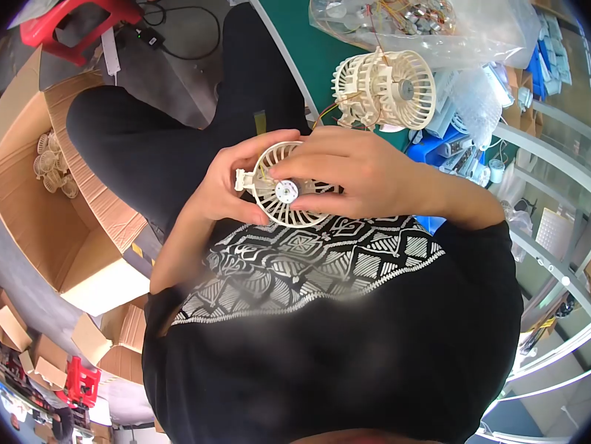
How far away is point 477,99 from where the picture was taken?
24.7cm

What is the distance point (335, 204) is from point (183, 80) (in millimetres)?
816

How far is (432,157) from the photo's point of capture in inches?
14.01

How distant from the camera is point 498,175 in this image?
1.492ft

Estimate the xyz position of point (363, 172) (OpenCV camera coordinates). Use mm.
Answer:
(52, -38, 165)

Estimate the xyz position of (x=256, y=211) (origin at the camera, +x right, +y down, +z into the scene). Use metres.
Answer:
(-0.036, -0.009, 0.209)

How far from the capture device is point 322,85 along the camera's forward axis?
23.4 cm

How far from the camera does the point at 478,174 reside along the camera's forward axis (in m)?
0.360

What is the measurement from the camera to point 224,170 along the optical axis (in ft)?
0.748

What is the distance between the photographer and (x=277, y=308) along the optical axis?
0.751 ft

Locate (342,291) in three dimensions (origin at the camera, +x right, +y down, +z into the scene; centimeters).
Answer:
(4.8, 7.0, 21.9)

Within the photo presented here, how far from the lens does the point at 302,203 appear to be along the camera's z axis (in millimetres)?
217

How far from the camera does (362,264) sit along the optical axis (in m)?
0.237
